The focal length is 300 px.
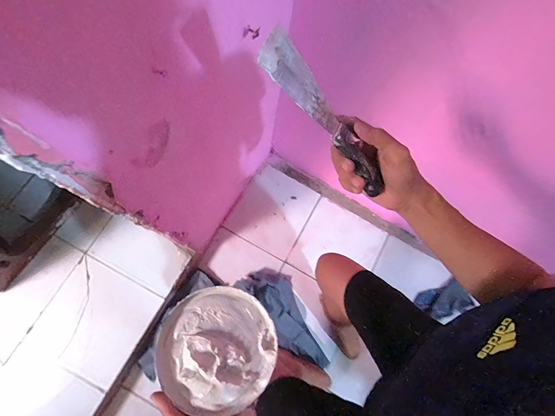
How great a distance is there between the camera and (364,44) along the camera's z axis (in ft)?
2.01

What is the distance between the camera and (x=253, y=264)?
1097 millimetres

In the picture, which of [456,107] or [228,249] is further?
[228,249]

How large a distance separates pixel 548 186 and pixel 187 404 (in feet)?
2.57

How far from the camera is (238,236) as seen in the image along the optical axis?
43.32 inches

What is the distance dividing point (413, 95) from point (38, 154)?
655 millimetres

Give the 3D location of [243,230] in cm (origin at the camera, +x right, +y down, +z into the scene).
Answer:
(-12.5, 8.4, 110.4)

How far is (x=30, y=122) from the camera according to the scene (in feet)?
0.74

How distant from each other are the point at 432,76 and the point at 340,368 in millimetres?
914

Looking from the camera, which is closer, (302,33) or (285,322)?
(302,33)

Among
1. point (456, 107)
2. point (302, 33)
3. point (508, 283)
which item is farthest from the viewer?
point (302, 33)

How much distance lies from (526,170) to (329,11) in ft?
1.71

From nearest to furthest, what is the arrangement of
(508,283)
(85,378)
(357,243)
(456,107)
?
(508,283) → (456,107) → (85,378) → (357,243)

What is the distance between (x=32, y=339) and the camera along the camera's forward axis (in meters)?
0.89

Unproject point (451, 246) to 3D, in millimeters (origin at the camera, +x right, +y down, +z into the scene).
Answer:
(218, 48, 372)

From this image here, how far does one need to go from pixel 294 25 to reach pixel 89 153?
0.52 metres

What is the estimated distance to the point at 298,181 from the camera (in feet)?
3.85

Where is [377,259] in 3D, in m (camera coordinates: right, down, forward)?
(0.382, 0.195, 1.134)

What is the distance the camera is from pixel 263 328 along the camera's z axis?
39.8 cm

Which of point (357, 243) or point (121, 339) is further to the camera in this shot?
point (357, 243)

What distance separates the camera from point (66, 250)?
96.0cm

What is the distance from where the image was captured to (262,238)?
1.11 meters

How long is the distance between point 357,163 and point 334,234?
857 mm
